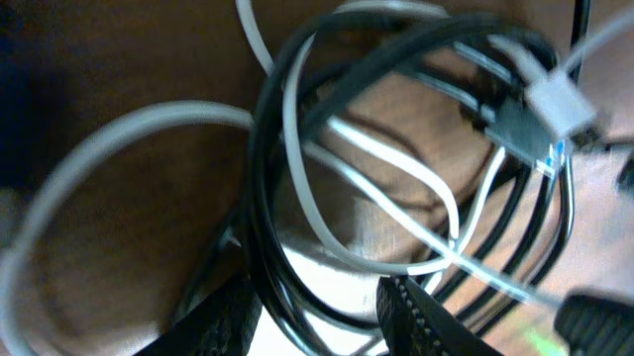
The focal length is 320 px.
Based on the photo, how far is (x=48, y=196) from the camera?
6.9 centimetres

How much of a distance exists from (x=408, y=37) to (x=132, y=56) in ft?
0.22

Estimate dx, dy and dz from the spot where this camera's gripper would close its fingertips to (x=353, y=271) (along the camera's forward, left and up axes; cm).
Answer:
(1.4, -1.2, 0.2)

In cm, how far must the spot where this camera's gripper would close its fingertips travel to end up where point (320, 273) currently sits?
0.9

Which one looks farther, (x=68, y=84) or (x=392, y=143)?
(x=392, y=143)

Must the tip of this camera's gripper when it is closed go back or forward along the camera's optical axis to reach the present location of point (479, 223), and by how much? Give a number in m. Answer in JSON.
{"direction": "forward", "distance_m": 0.035}

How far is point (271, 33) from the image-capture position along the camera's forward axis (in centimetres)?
7.7

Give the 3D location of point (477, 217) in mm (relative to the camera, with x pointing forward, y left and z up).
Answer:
(122, -60, -15)

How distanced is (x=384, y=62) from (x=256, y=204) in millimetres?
49

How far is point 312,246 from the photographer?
0.10m

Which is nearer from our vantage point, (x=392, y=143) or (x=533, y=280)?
(x=392, y=143)

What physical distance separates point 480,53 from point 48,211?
0.12 m

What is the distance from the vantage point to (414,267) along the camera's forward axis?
11.4cm

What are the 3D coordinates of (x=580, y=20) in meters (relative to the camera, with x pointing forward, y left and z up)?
(0.116, -0.095, 0.058)

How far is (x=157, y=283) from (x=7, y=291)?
0.03 m

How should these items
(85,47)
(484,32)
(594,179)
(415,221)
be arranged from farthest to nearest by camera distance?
(594,179)
(415,221)
(484,32)
(85,47)

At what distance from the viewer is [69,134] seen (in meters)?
0.07

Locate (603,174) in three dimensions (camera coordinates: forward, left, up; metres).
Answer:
(0.156, -0.140, 0.002)

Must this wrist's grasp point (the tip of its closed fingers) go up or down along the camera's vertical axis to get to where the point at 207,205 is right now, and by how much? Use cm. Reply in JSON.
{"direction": "up", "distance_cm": 2.7}

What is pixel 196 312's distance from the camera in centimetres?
6.9

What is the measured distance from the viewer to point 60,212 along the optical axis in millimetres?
71

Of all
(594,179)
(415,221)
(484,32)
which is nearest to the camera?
(484,32)

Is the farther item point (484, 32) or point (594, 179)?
point (594, 179)

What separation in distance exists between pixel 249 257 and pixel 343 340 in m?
0.06

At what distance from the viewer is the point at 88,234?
74mm

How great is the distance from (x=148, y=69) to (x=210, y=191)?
1.24 inches

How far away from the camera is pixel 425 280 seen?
0.12 metres
